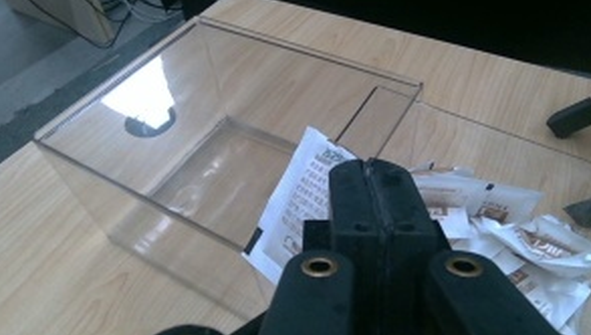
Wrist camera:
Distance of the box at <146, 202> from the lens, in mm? 229
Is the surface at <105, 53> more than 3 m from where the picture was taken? No.
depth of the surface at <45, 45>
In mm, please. 1592
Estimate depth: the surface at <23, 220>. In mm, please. 364
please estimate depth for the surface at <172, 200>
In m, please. 0.365
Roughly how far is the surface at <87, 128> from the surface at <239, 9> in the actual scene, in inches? 12.9
